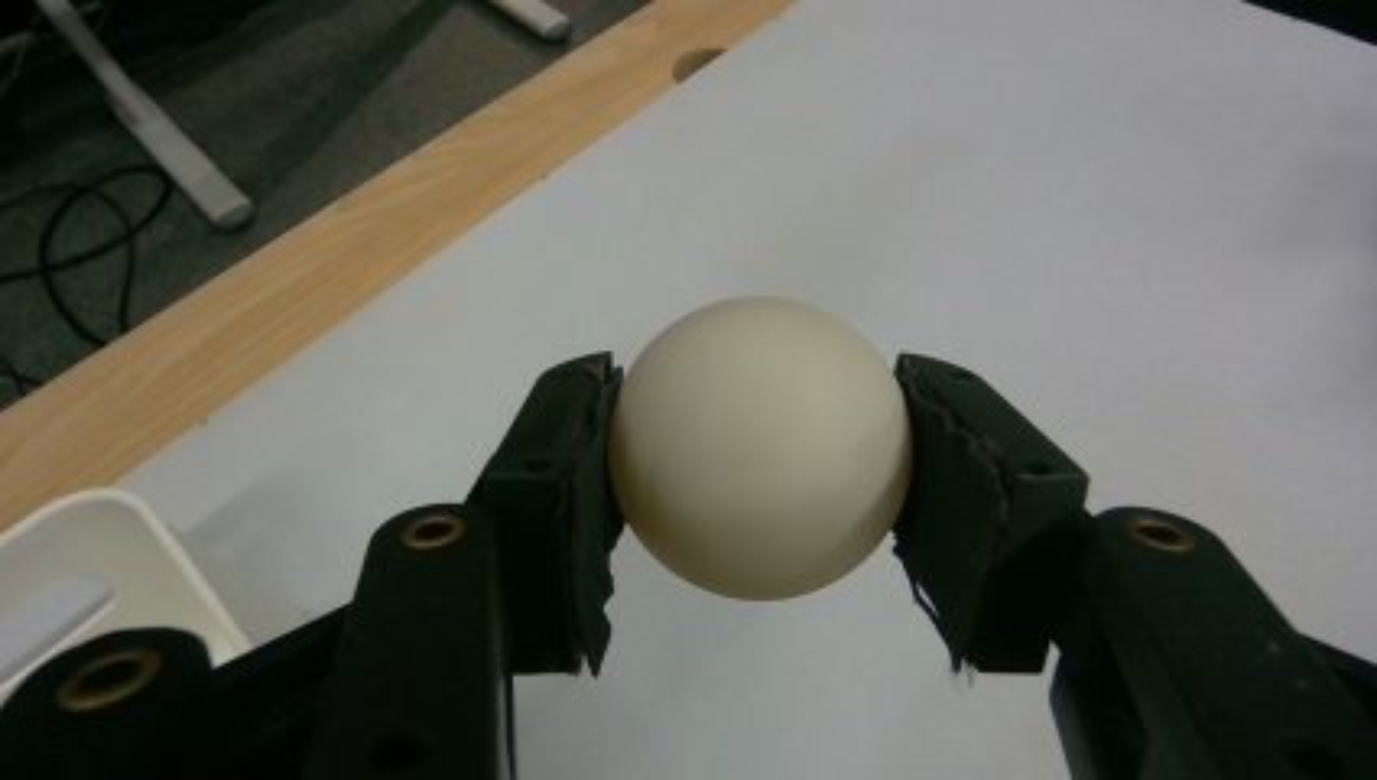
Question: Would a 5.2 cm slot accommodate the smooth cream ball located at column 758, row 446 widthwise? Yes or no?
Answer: Yes.

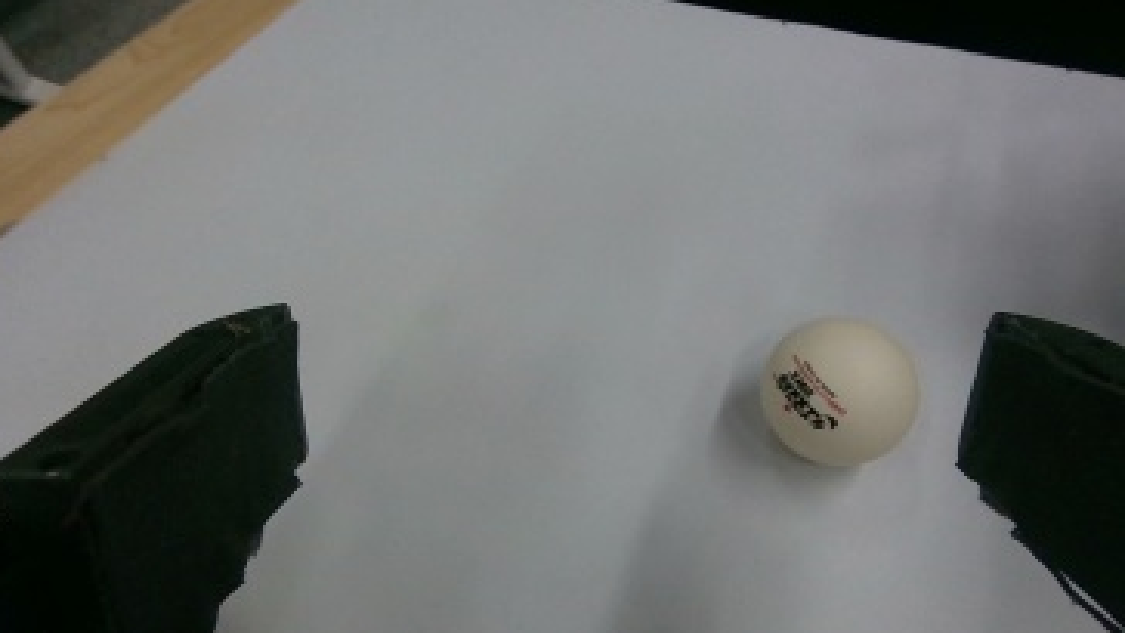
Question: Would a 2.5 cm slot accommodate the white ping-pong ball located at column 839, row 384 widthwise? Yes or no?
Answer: No.

